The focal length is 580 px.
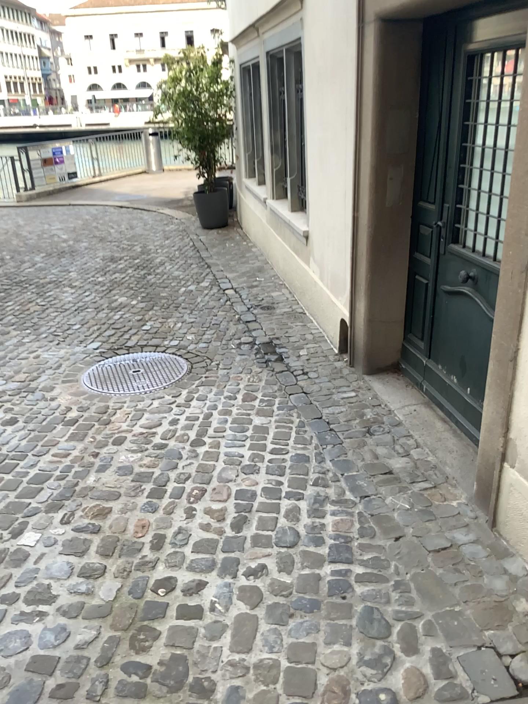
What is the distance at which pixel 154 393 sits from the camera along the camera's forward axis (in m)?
3.61

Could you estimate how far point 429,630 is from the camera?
6.13ft

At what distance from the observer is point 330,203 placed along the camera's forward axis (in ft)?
13.8

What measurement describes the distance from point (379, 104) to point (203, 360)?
1988mm

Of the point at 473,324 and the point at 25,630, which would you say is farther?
the point at 473,324

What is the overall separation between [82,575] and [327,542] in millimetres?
932

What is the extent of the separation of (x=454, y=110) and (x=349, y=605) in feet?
7.32

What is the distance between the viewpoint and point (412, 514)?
7.97 ft

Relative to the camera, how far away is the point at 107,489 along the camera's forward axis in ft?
8.66

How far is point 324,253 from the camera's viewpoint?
4363 millimetres

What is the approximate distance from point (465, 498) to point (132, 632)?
4.81ft

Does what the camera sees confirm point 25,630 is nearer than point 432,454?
Yes

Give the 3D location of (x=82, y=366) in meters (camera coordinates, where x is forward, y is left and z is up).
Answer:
(4.05, 1.26, -0.15)

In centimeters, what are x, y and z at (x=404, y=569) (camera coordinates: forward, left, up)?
(213, -52, -82)

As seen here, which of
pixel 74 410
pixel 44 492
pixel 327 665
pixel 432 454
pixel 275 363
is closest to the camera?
pixel 327 665

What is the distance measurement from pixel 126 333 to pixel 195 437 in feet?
6.00

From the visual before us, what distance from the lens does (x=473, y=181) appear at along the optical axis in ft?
8.79

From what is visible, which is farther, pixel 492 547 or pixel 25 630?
pixel 492 547

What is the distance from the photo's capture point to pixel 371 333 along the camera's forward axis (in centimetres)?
364

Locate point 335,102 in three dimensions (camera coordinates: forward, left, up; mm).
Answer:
(3844, -480, 1603)

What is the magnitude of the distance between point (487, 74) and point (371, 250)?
116 cm

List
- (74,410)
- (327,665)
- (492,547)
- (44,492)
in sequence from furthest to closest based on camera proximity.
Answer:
1. (74,410)
2. (44,492)
3. (492,547)
4. (327,665)

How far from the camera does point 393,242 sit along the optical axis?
3.39 meters
